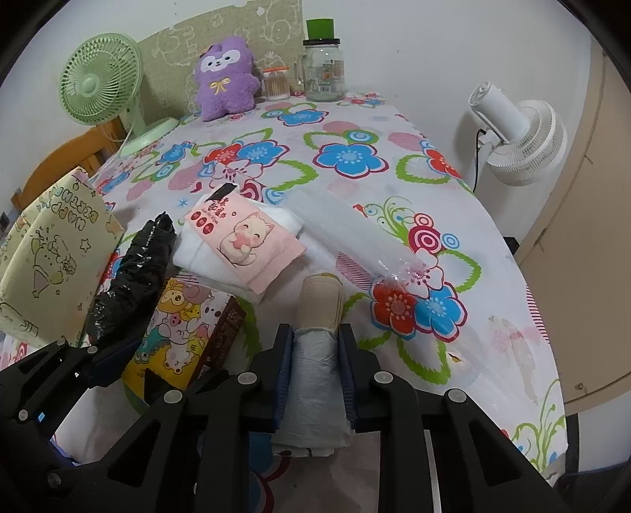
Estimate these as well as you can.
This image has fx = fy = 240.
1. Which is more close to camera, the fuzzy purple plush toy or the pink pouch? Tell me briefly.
The pink pouch.
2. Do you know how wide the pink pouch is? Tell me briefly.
0.040 m or so.
